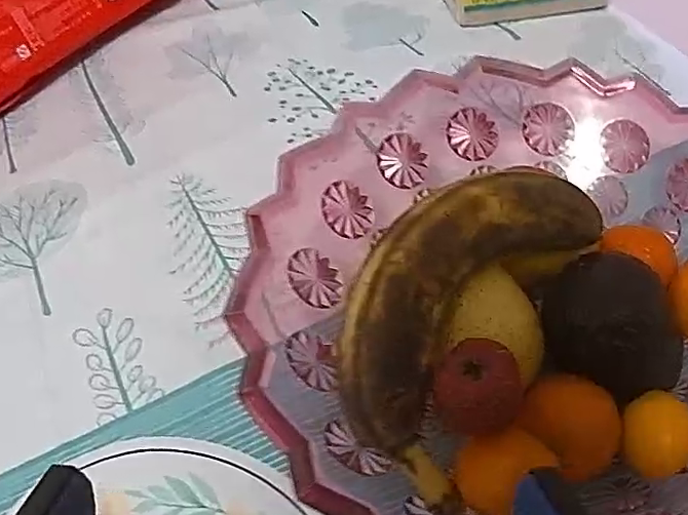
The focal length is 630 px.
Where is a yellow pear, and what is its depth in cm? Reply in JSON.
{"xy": [495, 303], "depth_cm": 22.6}
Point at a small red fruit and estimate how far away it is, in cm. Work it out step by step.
Location: (476, 387)
Edge pixels: (434, 409), (519, 369)
Apparent size = sqrt((519 - 434)**2 + (409 - 369)**2) = 94 px
Physical size ~ 3.2 cm
Depth = focal length * physical size / apparent size = 630 * 3.2 / 94 = 21.4 cm
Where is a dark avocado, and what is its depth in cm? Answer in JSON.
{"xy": [608, 313], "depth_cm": 22.2}
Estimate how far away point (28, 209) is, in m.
0.421
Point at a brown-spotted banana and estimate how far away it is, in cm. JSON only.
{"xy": [433, 272], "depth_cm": 20.7}
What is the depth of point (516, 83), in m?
0.313
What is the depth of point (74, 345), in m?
0.347
